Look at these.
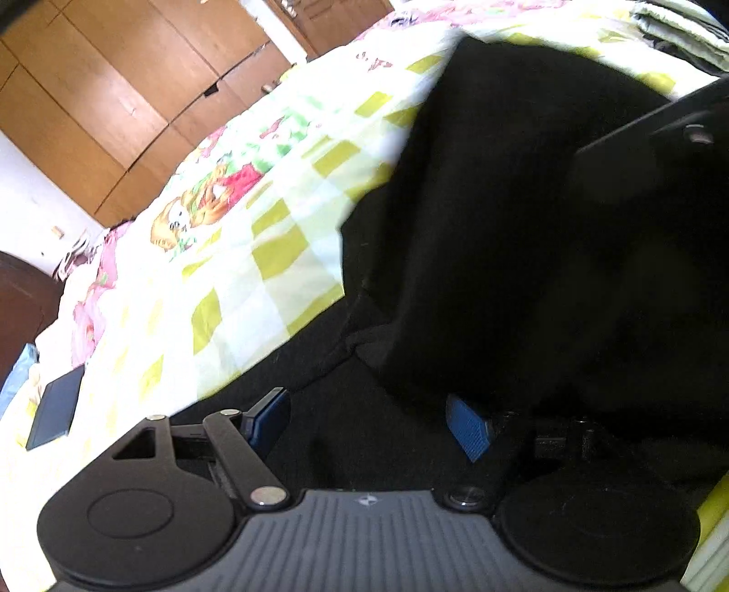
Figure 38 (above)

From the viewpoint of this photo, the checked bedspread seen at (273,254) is 30.2 centimetres away.
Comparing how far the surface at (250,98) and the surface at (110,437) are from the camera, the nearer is the surface at (110,437).
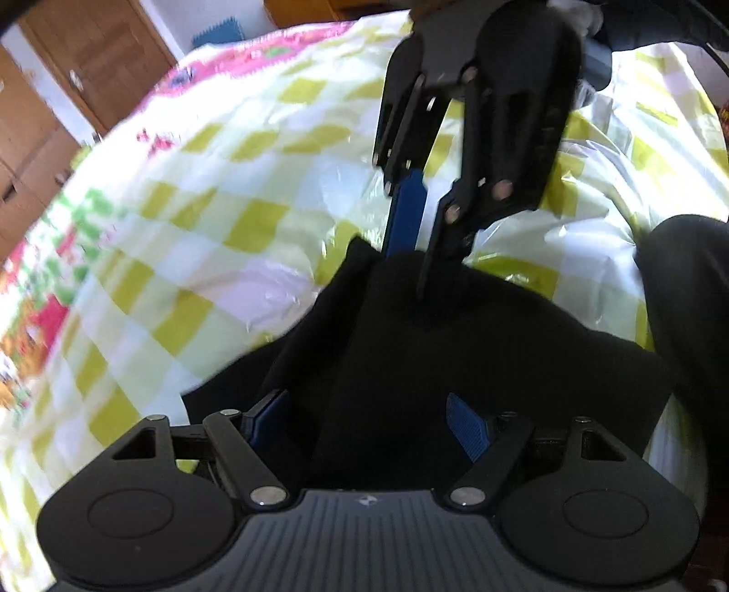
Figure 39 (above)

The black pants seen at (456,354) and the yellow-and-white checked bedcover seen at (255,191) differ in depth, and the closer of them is the black pants.
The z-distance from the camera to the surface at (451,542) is 4.6 centimetres.
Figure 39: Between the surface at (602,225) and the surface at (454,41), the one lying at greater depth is the surface at (602,225).
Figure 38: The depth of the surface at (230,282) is 31.4 centimetres.
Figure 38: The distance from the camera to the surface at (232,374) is 25.3 centimetres.
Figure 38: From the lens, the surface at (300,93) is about 72.9 centimetres away.
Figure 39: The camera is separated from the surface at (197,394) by 19.3 centimetres.
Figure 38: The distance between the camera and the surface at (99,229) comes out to 169.8 centimetres.
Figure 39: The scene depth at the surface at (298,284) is 25.0 centimetres.
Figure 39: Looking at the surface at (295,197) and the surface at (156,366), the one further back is the surface at (295,197).
